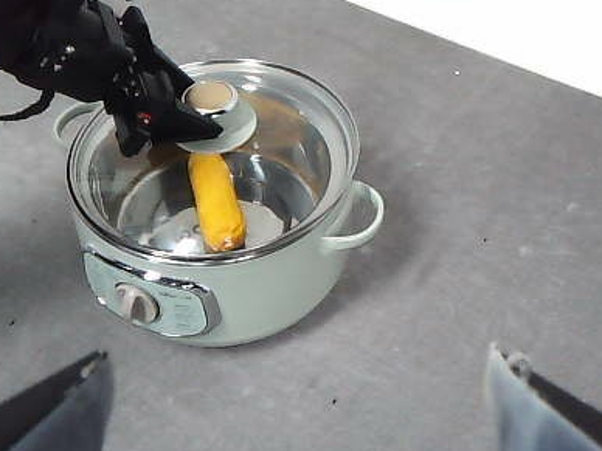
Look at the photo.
depth of the spot at pixel <433, 200>
Answer:
73.4 centimetres.
What's the camera's distance to the spot at pixel <204, 144>?
Answer:
55.3 centimetres.
Would you say the spot at pixel <362, 324> sits under 50 centimetres away from the camera? Return a boolean.
Answer:
False
Between the spot at pixel <453, 248> and the spot at pixel <283, 428>, which is further from where the shot was taken?
Answer:
The spot at pixel <453, 248>.
For my depth test, please say which of the spot at pixel <598, 44> and the spot at pixel <495, 276> is the farther object.
Answer:
The spot at pixel <598, 44>.
Estimate, in the real 3D scene, the distance from the spot at pixel <362, 324> to the spot at pixel <453, 248>.
Answer:
13.1 centimetres.
Find the distance between the spot at pixel <433, 200> and the spot at pixel <283, 428>.
Answer:
29.6 centimetres.
